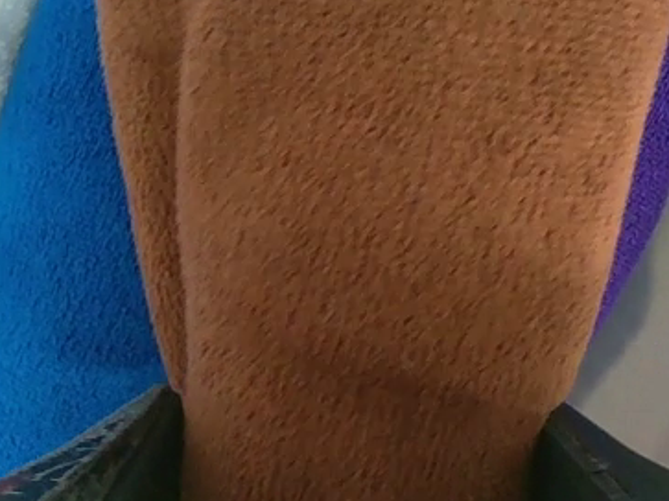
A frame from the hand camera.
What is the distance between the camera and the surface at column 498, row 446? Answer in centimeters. About 11.5 cm
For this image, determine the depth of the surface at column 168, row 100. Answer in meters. About 0.114 m
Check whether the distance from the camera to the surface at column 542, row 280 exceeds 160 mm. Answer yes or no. No
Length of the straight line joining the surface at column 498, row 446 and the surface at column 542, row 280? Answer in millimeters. About 26 mm
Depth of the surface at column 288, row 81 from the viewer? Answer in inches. About 4.0 in
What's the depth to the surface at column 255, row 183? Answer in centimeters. About 10.6 cm
